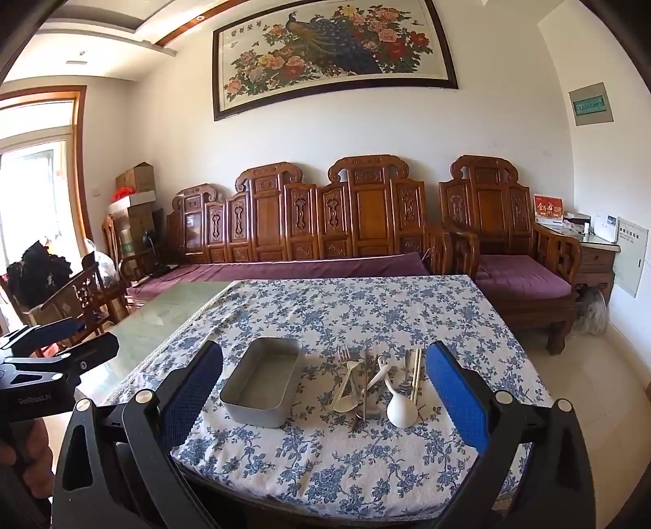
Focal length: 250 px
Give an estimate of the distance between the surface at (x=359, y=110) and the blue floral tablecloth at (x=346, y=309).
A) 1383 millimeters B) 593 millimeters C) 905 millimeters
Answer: A)
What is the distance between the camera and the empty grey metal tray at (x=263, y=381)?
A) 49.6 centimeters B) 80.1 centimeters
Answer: A)
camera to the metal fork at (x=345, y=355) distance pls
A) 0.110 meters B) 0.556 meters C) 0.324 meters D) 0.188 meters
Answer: B)
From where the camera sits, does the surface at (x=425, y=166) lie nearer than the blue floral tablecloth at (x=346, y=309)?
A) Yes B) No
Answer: B)
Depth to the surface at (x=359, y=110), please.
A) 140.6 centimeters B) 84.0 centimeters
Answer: A)
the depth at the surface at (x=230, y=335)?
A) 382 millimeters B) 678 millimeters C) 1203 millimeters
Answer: B)
